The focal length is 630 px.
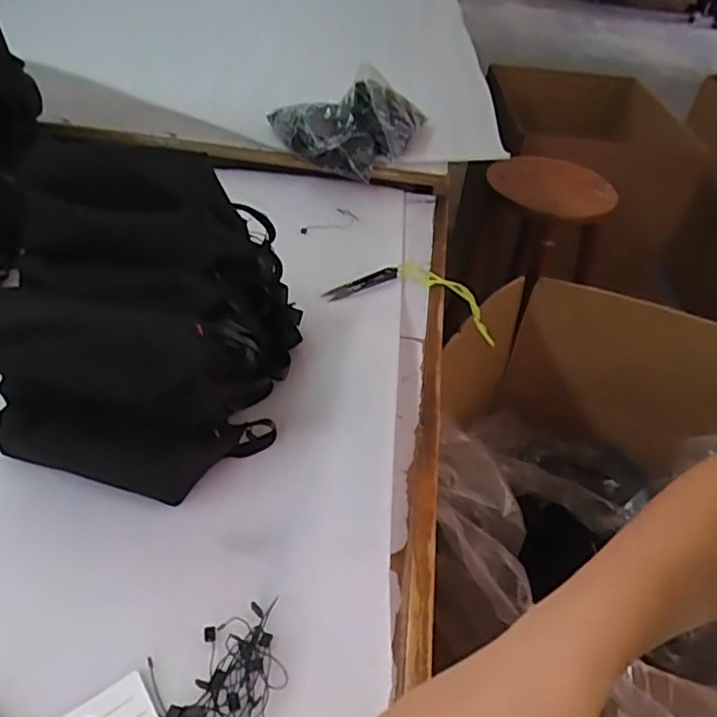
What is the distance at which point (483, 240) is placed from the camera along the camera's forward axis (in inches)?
49.53

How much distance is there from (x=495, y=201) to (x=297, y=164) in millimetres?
467

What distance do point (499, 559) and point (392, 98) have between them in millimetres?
609

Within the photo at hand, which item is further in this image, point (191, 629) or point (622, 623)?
point (191, 629)

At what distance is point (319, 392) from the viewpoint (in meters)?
0.58

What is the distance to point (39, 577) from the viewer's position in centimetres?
44.4

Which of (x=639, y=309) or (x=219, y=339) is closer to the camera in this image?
(x=219, y=339)

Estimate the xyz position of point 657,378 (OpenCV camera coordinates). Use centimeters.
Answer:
(53.9, 3.6, 114.3)

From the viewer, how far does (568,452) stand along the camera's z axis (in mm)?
1224

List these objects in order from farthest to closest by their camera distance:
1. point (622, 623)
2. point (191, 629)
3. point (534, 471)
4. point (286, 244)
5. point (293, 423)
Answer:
1. point (534, 471)
2. point (286, 244)
3. point (293, 423)
4. point (191, 629)
5. point (622, 623)

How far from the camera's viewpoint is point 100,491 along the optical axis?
0.47m

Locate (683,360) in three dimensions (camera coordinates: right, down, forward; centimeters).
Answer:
(56.7, 0.3, 110.6)

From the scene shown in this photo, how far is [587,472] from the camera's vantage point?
46.63 inches

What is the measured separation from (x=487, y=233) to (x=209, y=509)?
2.984ft

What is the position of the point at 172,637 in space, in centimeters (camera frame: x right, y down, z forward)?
(-12.1, 18.2, 41.4)

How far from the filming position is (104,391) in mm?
457

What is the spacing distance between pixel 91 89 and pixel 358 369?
58.5 centimetres

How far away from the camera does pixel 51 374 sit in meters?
0.45

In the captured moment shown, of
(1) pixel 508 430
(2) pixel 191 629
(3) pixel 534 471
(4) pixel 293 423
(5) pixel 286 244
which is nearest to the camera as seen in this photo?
(2) pixel 191 629

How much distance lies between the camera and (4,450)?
1.646 feet

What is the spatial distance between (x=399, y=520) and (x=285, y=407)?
139 mm

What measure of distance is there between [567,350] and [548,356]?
0.03 meters

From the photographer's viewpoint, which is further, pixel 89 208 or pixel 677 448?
pixel 677 448
